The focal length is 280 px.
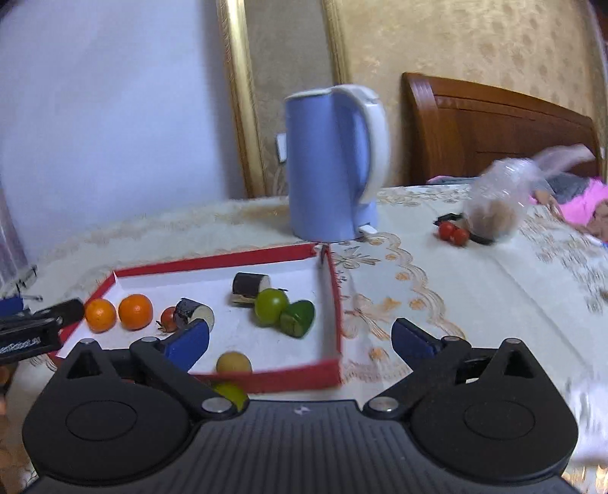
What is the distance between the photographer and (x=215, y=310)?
313 millimetres

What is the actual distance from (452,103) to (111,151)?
135.2cm

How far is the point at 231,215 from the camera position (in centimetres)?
62.4

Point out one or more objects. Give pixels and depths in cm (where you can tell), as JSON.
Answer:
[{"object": "red-rimmed white tray", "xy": [212, 261], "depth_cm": 36.5}, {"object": "blue kettle", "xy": [333, 163], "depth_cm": 39.3}, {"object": "cherry tomato", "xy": [168, 318], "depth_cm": 27.4}, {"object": "green round fruit", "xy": [270, 305], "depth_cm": 27.2}, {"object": "yellow-green fruit", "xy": [229, 393]}, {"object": "tan ball", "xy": [234, 363], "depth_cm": 21.0}]

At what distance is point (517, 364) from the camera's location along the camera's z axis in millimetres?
66

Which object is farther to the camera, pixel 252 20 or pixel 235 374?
pixel 252 20

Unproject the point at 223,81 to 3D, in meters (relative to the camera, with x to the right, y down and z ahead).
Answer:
(-0.277, -0.617, 0.863)

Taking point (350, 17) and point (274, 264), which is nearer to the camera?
point (274, 264)

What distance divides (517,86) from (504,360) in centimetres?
166.6

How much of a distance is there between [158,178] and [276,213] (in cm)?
64.5

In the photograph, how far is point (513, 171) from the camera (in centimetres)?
30.6

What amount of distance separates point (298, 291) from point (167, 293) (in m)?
0.180

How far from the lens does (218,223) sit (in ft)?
1.918

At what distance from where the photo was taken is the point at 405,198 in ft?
1.908

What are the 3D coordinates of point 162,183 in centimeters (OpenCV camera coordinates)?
(-52.7, -26.7, 97.5)

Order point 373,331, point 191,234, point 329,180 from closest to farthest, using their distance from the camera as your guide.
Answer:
point 373,331 < point 329,180 < point 191,234

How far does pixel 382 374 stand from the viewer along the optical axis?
210mm

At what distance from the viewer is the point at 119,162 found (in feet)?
2.971
